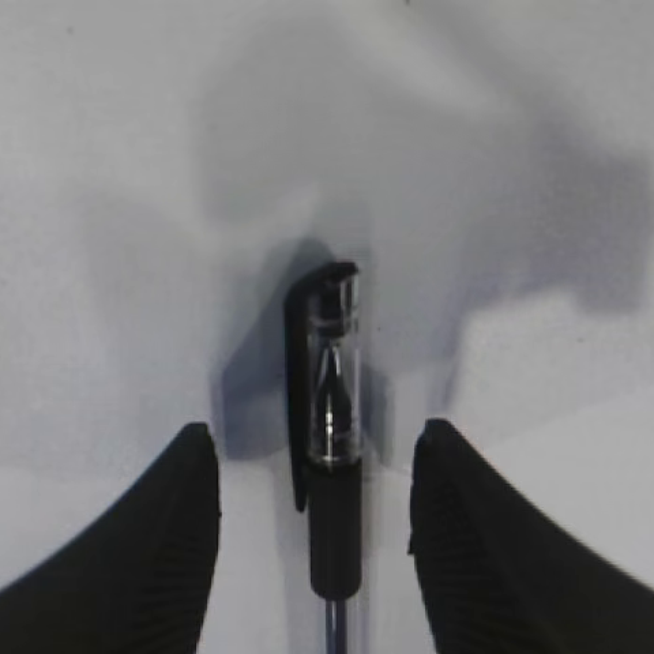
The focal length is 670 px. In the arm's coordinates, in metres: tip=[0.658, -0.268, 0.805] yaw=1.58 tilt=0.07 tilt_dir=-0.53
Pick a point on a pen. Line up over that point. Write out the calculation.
Pen: at (322, 348)
Where the gripper would land: (311, 440)
Gap right in the image ~ 0.001 m
Gap up in the image ~ 0.018 m
Image right, in the arm's axes = (cos(yaw), sin(yaw)) = (cos(1.58), sin(1.58)) = (-0.009, 1.000)
Image up, in the arm's axes = (-sin(yaw), cos(yaw)) = (-1.000, -0.009)
Move = gap right * image right + gap up * image up = 0.001 * (-0.009, 1.000) + 0.018 * (-1.000, -0.009) = (-0.018, 0.001) m
New position = tip + move = (0.658, -0.268) + (-0.018, 0.001) = (0.640, -0.267) m
Distance to move = sqrt((-0.018)**2 + 0.001**2) = 0.018 m
Lined up before the move (within 0.02 m)? 0.018 < 0.02, so yes
